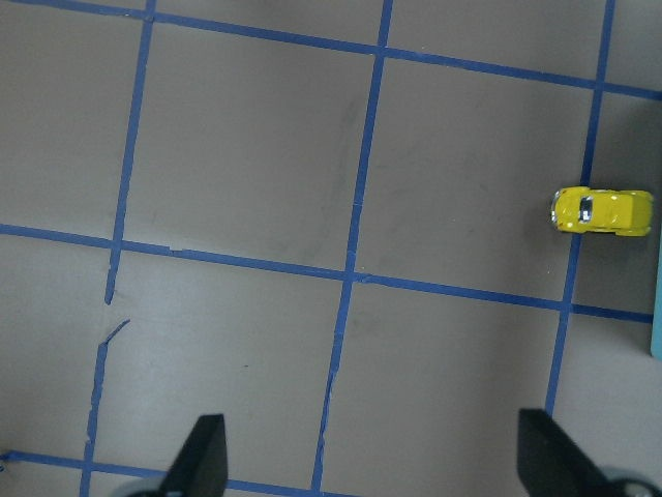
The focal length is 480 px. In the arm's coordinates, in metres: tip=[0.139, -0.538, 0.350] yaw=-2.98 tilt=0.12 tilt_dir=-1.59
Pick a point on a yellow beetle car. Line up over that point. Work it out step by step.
Yellow beetle car: at (582, 209)
Where the gripper would land: (339, 310)
Error right in the picture ≈ 0.248 m
Error up in the picture ≈ 0.102 m
Picture right, in the arm's axes = (cos(yaw), sin(yaw)) = (cos(-2.98), sin(-2.98)) = (-0.987, -0.161)
Picture up, in the arm's axes = (-sin(yaw), cos(yaw)) = (0.161, -0.987)
Move = error right × picture right + error up × picture up = 0.248 × (-0.987, -0.161) + 0.102 × (0.161, -0.987) = (-0.228, -0.141) m
New position = tip + move = (0.139, -0.538) + (-0.228, -0.141) = (-0.089, -0.679) m
Distance to move = √((-0.228)² + (-0.141)²) = 0.268 m
Lined up before moving (within 0.02 m)? 0.268 ≥ 0.02, so no
